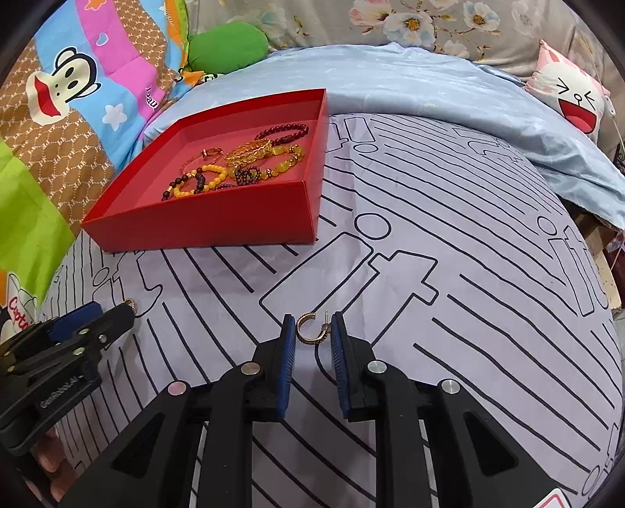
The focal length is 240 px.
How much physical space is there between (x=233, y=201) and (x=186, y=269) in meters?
0.072

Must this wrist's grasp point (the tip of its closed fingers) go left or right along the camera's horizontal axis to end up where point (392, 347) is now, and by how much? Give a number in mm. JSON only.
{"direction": "right", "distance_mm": 40}

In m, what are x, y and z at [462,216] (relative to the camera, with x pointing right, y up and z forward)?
(0.118, 0.037, 0.164)

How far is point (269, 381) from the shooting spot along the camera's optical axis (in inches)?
2.76

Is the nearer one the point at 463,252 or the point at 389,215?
the point at 463,252

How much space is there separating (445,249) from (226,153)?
0.273 metres

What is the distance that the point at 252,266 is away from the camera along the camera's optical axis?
0.160 metres

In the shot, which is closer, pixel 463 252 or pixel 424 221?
pixel 463 252

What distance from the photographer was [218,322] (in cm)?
13.8

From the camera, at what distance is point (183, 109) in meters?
0.378

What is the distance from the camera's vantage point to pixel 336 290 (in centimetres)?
14.2

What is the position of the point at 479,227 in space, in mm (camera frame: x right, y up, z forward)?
(129, 28, 155)

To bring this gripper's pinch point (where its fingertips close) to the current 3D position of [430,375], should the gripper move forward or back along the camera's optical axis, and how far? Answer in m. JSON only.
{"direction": "back", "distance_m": 0.025}

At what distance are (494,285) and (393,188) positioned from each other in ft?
0.371

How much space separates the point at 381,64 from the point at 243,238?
2.032 feet

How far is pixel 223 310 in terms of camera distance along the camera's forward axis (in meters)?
0.143

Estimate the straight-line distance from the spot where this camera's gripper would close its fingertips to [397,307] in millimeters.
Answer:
48

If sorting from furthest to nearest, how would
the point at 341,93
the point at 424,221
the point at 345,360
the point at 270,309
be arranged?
the point at 341,93
the point at 424,221
the point at 270,309
the point at 345,360

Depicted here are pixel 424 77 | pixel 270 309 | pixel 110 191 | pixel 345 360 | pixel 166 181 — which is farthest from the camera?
pixel 424 77

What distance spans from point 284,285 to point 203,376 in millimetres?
75

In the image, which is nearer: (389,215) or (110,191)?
(389,215)

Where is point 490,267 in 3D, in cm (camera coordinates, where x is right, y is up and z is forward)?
(12.1, -0.3, 13.4)

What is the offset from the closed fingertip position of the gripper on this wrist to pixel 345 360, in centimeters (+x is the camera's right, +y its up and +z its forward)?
(1.0, 0.2, -5.0)

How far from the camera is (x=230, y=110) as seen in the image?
0.961ft

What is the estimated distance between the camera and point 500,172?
7.77 inches

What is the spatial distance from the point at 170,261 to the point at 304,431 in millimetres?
160

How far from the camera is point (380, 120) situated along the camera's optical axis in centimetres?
28.1
